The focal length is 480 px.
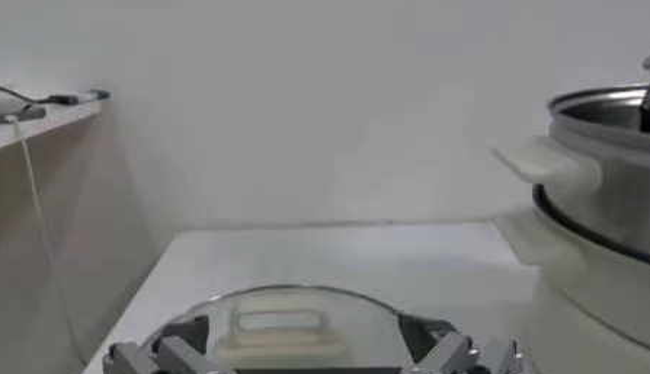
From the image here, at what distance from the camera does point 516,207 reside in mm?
743

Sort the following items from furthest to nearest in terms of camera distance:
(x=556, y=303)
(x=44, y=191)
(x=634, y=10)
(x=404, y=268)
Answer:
(x=44, y=191) → (x=634, y=10) → (x=404, y=268) → (x=556, y=303)

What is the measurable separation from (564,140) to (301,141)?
0.421m

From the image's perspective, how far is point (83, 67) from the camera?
0.681 metres

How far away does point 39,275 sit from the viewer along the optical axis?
767 millimetres

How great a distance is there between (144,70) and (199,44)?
0.092 metres

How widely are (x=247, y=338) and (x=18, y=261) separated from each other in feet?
1.858

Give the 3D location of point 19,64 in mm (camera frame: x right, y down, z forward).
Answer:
(-456, -183, 678)

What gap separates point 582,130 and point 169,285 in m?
0.462

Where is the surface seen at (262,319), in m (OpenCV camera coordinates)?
(-0.057, 0.119, 0.422)

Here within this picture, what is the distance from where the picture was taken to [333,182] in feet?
2.403

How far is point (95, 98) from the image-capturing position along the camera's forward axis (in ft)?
2.171

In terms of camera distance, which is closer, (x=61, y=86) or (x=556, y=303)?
(x=556, y=303)

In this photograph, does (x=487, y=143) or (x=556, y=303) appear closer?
(x=556, y=303)

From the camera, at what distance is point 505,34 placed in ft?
2.201

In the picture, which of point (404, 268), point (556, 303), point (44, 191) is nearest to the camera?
point (556, 303)

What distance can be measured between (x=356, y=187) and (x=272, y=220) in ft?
0.463

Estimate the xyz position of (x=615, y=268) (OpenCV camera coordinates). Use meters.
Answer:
(0.179, 0.051, 0.309)

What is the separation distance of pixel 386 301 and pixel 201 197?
13.79 inches

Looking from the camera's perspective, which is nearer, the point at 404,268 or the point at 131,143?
the point at 404,268

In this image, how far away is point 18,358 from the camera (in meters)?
0.816

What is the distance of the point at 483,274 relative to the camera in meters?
0.589

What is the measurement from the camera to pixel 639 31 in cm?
66.9
